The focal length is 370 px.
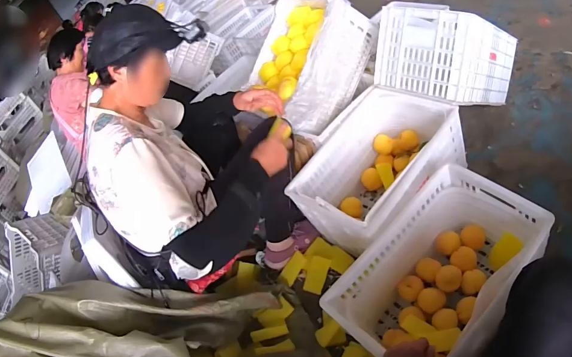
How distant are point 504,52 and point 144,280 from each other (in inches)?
50.24

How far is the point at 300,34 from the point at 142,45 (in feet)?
2.01

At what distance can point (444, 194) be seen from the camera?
837 mm

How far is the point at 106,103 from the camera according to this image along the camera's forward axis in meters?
0.75

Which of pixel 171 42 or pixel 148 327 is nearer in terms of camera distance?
pixel 171 42

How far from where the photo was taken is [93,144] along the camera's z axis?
72.7 cm

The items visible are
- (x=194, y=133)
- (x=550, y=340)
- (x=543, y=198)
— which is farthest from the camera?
(x=194, y=133)

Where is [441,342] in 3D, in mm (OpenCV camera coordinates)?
(343, 379, 731)

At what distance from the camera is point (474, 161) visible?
3.405ft

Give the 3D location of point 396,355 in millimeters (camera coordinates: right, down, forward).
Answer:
(186, 317, 582)

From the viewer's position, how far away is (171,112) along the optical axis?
1.02 m

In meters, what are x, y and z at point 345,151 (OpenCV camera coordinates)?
(0.175, -0.079, 1.092)

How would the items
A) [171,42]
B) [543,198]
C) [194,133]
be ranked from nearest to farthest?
[171,42] → [543,198] → [194,133]

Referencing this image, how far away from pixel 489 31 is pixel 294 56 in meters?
0.60

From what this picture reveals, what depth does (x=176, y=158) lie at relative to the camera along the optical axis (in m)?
0.83

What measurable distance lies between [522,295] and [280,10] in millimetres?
1143

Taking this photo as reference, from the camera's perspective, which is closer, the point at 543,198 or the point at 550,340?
the point at 550,340

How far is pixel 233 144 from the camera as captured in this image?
124.2cm

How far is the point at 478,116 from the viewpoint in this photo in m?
1.15

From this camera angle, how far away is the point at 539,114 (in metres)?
1.02

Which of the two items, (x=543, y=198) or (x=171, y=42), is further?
(x=543, y=198)

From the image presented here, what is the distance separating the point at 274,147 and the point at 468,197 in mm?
473

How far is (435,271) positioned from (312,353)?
38.2 cm
